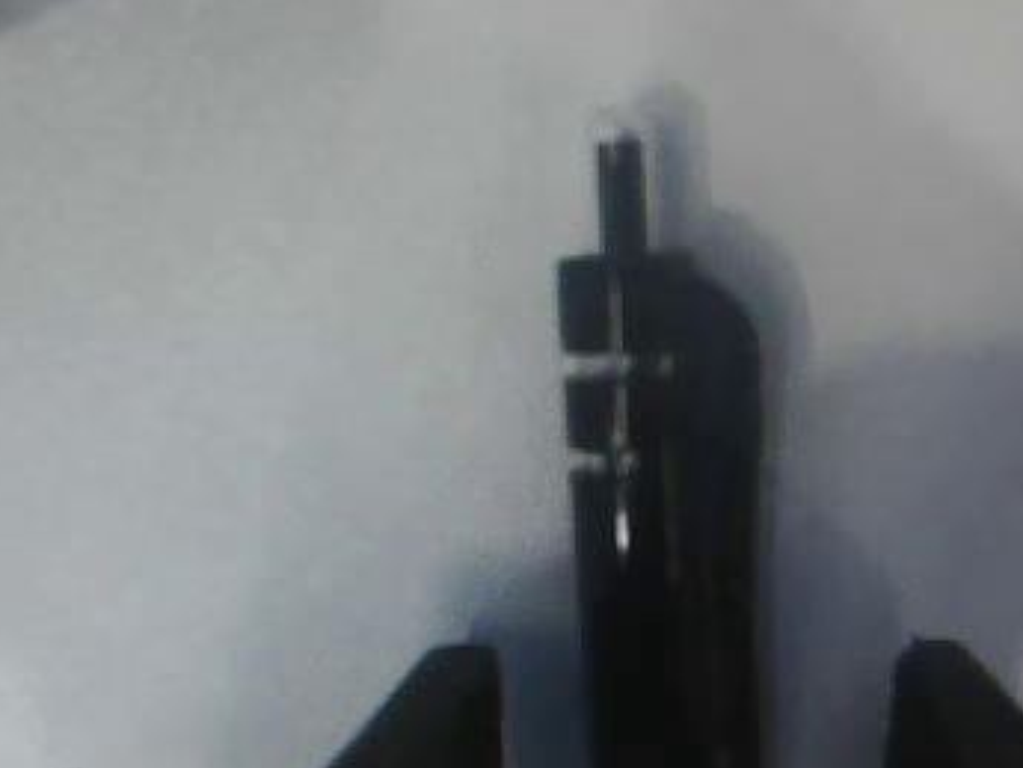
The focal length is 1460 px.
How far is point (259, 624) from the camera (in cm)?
12.6
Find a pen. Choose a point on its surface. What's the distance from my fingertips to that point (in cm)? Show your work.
Where the fingertips would meet: at (694, 746), depth ≈ 12.0 cm
Pen: at (659, 345), depth ≈ 11.4 cm
Forward = object depth - fingertip depth = 11.4 - 12.0 = -0.6 cm
Right of the fingertips ≈ -0.3 cm
Down from the fingertips ≈ -3.3 cm
Distance = sqrt(forward^2 + right^2 + down^2) = sqrt((-0.6)^2 + (-0.3)^2 + (-3.3)^2) = 3.4 cm
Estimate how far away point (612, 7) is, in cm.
11.9
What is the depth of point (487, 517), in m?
0.124
